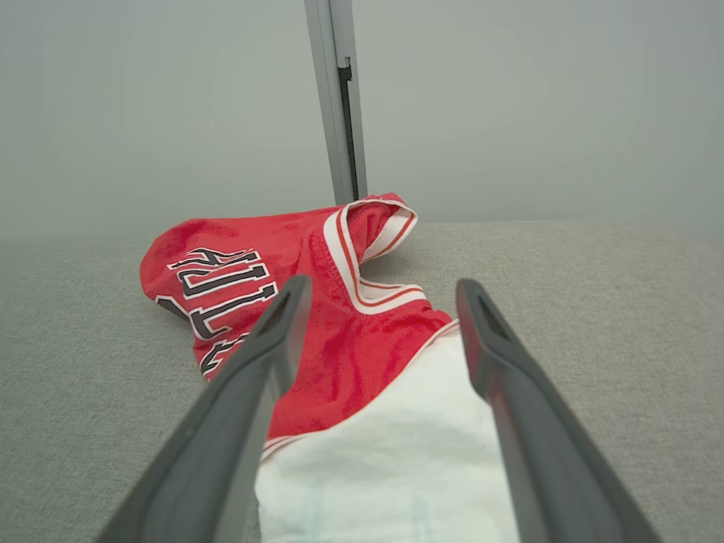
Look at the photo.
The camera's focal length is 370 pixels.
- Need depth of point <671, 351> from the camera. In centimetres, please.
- About 23.2 cm
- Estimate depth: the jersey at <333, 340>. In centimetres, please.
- About 23.5 cm
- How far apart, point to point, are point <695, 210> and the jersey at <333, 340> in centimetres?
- About 76.1 cm
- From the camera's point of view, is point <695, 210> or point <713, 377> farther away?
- Point <695, 210>
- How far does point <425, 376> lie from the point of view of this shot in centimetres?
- About 21.0 cm
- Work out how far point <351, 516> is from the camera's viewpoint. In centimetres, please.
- About 17.1 cm
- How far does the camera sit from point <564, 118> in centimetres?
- About 57.0 cm
